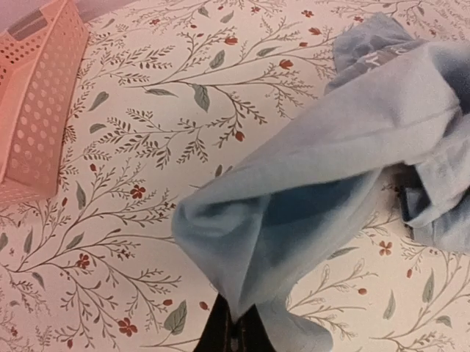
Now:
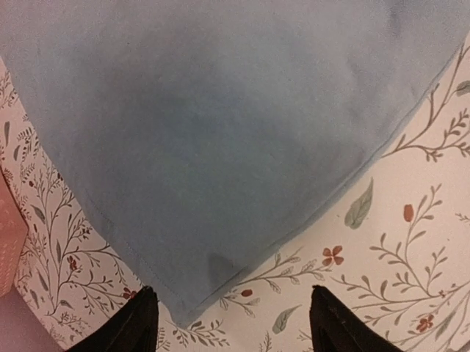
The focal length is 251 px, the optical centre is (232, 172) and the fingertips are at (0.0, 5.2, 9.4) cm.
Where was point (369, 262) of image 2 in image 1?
out of view
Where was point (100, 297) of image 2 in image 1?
[89, 305]
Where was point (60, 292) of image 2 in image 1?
[42, 267]
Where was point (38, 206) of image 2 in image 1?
[85, 191]
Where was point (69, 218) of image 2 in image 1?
[114, 230]
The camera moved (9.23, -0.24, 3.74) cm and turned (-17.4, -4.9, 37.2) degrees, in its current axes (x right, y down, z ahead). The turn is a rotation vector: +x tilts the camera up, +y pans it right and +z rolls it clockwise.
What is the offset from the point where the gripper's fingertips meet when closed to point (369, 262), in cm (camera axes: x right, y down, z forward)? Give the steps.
Match in image 1: out of view, so can't triangulate
Estimated depth ~ 13.3 cm
Right of the camera ~ 8.4 cm
Down from the camera ~ 5.5 cm
From the fingertips = (right, down, depth) - fingertips = (8.4, 5.5, 13.3) - (0.0, 5.2, 9.4) = (8.4, 0.3, 3.9) cm
If I closed now, would that point be between the fingertips? no
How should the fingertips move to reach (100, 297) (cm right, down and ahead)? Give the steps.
Match in image 1: (89, 305)
Lens distortion: too large to triangulate
Estimated depth ~ 19.6 cm
Right of the camera ~ -12.7 cm
Down from the camera ~ 11.9 cm
From the fingertips = (right, down, depth) - fingertips = (-12.7, 11.9, 19.6) - (0.0, 5.2, 9.4) = (-12.7, 6.7, 10.2) cm
If I closed now, would that point be between the fingertips? no
